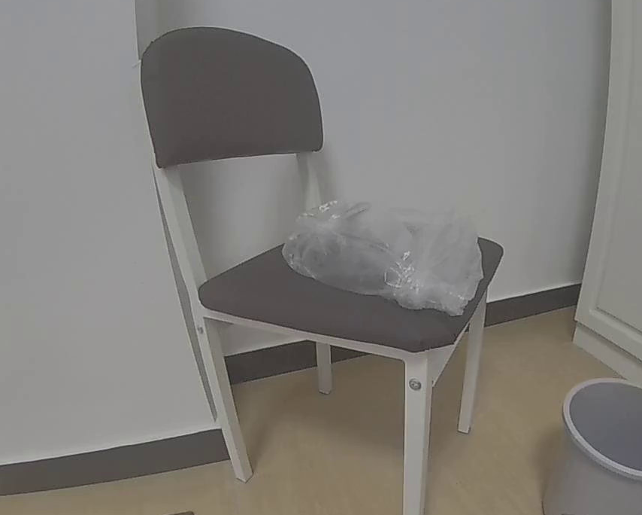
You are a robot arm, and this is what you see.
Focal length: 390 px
Question: Distance between pixel [506, 386] and pixel [509, 345] please
(in centimeters)
Answer: 21.6

Question: If I'm looking through this camera, how far away is pixel [352, 370]? (in centimeters)
Answer: 104.9

Question: Which is nearest the camera out of pixel [325, 474] and pixel [216, 155]?
Answer: pixel [216, 155]

Question: What is the Euclidean distance between pixel [401, 92] and pixel [111, 472]? (in centimeters)
Answer: 109.4

Question: Need depth of pixel [401, 92] from the camera. (in centimeters)
Answer: 93.1

Question: At what distance from the camera does pixel [506, 386] appear? (in centimeters)
Answer: 90.8

